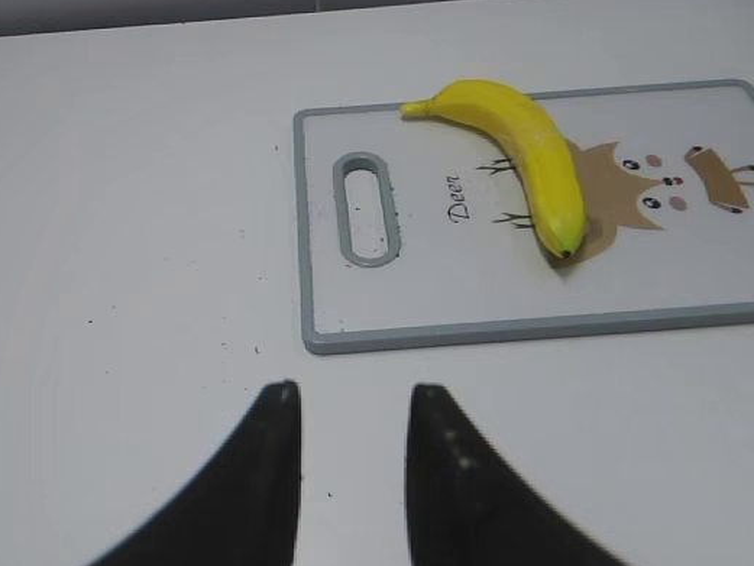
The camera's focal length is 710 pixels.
1. What's the left-right separation from the fingertips to the banana seen at (500, 110)?
1) left 4 inches
2) right 4 inches
2
2. After going 30 inches forward, am I still short of the banana seen at (500, 110)?
1) No
2) Yes
1
